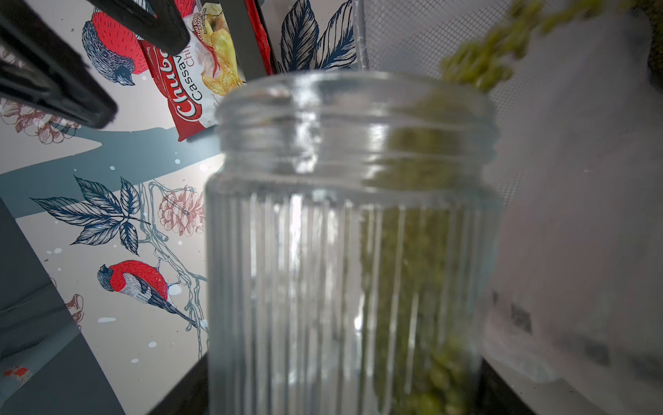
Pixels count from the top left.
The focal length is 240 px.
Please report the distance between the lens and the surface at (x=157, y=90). Maybe 0.495 m.
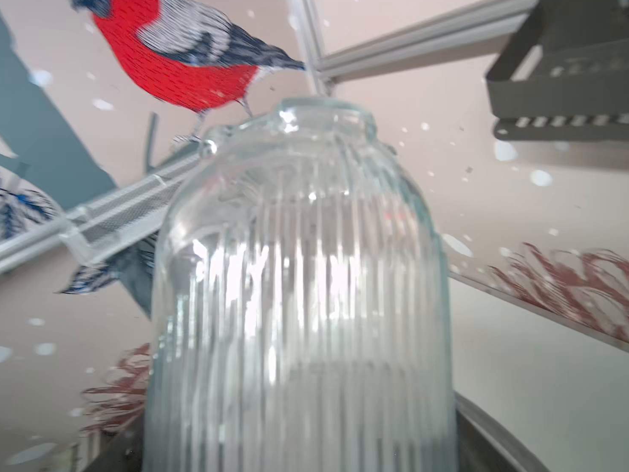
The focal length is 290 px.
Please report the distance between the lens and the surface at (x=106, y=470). Maybe 0.068 m.
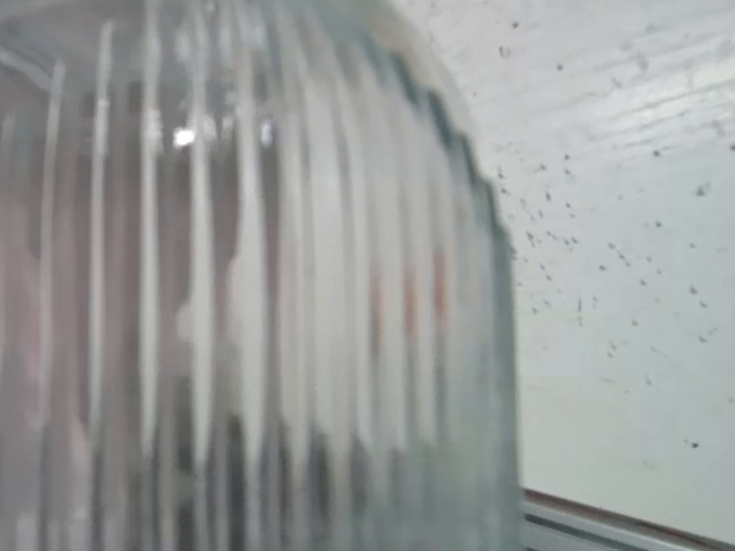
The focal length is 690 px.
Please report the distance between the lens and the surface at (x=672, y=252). Maybe 0.244 m.
